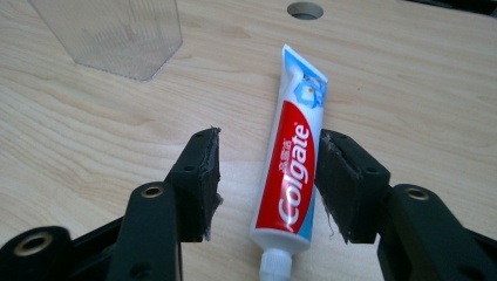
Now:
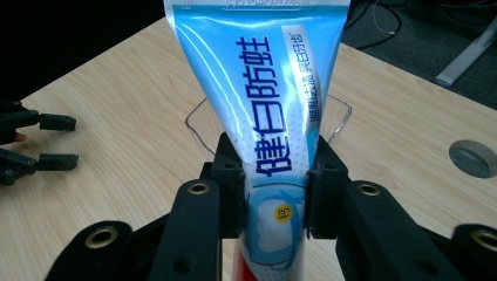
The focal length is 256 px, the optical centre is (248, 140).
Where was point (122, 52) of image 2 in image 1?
out of view
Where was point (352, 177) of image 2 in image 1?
[211, 37]
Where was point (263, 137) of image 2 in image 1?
out of view
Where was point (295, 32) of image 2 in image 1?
out of view
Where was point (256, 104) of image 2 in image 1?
out of view
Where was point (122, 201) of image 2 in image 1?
out of view
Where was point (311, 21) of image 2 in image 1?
out of view
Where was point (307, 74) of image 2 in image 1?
out of view
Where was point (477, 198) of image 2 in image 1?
[309, 31]
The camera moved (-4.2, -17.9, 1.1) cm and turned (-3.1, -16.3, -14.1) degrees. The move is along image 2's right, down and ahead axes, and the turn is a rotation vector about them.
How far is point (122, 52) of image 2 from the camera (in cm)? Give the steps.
Same point in image 1: out of view, so can't triangulate
Depth by eye: about 45.8 cm
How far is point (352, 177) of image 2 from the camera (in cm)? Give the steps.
Same point in image 1: (211, 37)
Lens distortion: small
Corrected for the turn = (211, 37) rotated by (3.1, 16.3, 14.1) degrees = (313, 22)
Disparity in y = 22 - 177 = -155 px
Pixels from centre = 22 - 140 = -118 px
Depth = (focal length * move down - pixels from centre * move ahead) / disparity = (256 * (-17.9) - (-118) * 1.1) / (-155) = (-4582.4 - (-129.8)) / (-155) = -4452.6 / (-155) = 28.7 cm
